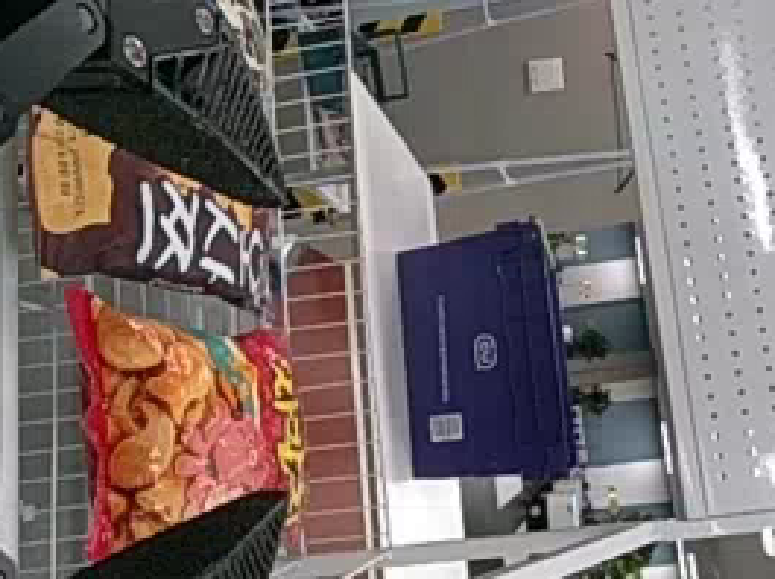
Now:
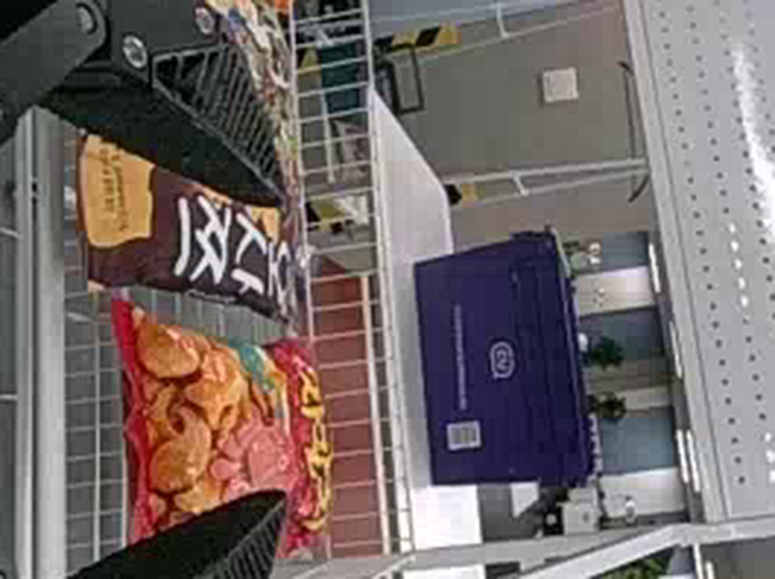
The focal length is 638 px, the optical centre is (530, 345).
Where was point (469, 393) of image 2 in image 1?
[451, 385]
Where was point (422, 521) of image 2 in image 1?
[402, 515]
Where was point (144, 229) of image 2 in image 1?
[103, 215]
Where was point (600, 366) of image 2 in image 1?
[585, 358]
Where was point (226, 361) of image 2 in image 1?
[192, 353]
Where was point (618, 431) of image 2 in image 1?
[602, 422]
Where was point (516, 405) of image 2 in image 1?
[499, 397]
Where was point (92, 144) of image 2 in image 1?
[46, 124]
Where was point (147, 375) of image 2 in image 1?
[107, 368]
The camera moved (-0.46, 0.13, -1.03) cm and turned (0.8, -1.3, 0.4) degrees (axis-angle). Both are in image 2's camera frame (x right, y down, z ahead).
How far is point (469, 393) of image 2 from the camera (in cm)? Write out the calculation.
Match in image 1: (451, 385)
Lens distortion: small
Corrected for the turn = (451, 385) rotated by (-0.8, 1.3, -0.4) degrees = (466, 394)
Disparity in x = 466 − 469 = -3 px, too small to triangulate
Estimated depth ≈ 134.1 cm
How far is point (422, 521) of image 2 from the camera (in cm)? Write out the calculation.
Match in image 1: (402, 515)
Lens distortion: small
Corrected for the turn = (402, 515) rotated by (-0.8, 1.3, -0.4) degrees = (418, 525)
Disparity in x = 418 − 422 = -4 px, too small to triangulate
Estimated depth ≈ 124.6 cm
